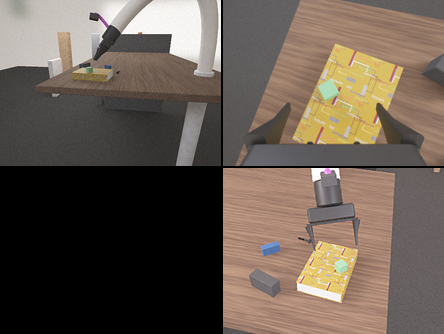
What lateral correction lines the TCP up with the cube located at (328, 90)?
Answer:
From here, 7 millimeters left.
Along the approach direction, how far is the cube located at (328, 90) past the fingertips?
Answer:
Still 40 millimeters.
